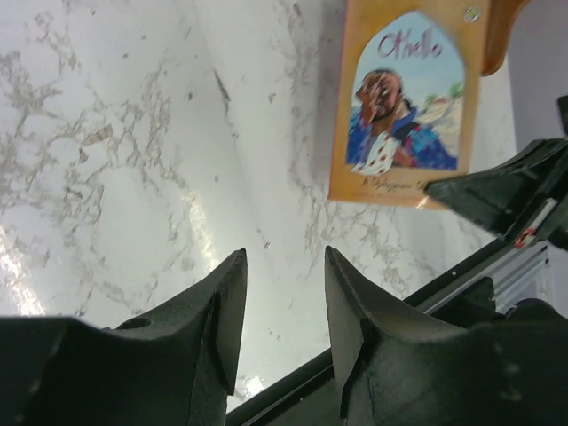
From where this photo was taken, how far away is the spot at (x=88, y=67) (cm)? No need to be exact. 28 cm
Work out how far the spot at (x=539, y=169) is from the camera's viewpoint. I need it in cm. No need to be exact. 30 cm
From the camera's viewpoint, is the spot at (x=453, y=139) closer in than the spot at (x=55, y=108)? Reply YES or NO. NO
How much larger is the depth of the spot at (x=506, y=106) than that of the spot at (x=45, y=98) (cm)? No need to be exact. 32 cm
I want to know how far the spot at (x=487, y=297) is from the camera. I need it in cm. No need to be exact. 58 cm
